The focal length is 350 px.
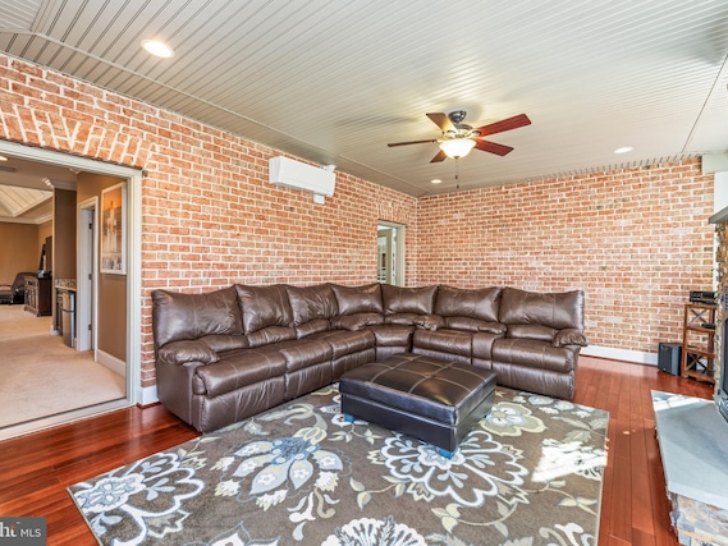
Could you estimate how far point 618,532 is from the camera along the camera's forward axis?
64.7 inches

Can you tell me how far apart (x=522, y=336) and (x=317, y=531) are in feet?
9.98

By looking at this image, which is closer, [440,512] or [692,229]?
[440,512]

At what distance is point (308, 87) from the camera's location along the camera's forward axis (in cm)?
277

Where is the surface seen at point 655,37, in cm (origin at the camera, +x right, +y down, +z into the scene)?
(176, -142, 207)

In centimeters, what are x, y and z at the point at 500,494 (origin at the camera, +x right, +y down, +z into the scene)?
(75, 121, 188)

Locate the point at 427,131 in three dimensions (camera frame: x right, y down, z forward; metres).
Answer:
(0.66, -1.45, 3.55)

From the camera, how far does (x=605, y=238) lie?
190 inches

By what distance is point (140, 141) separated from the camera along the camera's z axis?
305 cm

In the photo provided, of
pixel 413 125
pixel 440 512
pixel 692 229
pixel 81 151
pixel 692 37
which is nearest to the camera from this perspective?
pixel 440 512

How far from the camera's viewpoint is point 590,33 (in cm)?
205

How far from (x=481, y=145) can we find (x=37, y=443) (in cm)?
407

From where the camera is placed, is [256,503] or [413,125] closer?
[256,503]

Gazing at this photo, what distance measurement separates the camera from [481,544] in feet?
5.07

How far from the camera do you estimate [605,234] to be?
482cm

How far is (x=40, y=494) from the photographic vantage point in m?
1.88

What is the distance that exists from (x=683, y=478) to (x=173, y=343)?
10.8 ft

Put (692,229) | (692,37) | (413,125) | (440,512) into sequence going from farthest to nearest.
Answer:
(692,229) > (413,125) > (692,37) > (440,512)

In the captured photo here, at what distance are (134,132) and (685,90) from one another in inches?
176

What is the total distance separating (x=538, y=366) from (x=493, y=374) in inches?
33.2

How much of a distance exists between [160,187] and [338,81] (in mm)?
1874

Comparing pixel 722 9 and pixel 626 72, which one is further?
pixel 626 72

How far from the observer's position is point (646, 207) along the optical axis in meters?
4.53
